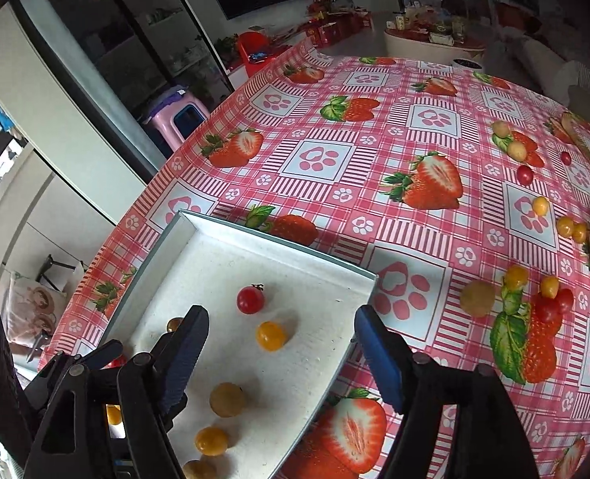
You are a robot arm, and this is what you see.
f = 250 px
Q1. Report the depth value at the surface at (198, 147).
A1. About 30 cm.

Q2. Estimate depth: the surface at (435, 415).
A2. About 5 cm.

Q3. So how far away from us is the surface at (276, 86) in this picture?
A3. About 38 cm.

